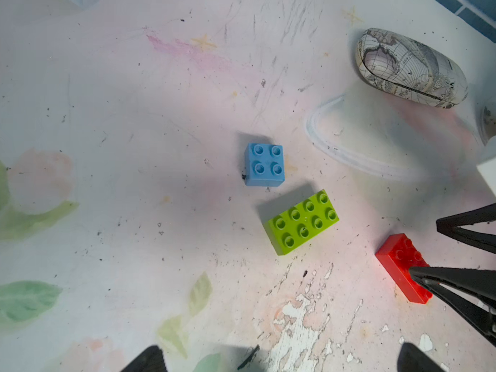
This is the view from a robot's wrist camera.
In the eye-in-hand camera, the up/down gap between the gripper's aim and the square brick at pixel (264, 164) is 2.5 cm up.
Looking down the gripper's axis, the fingertips are behind the square brick at pixel (264, 164) by 14.7 cm.
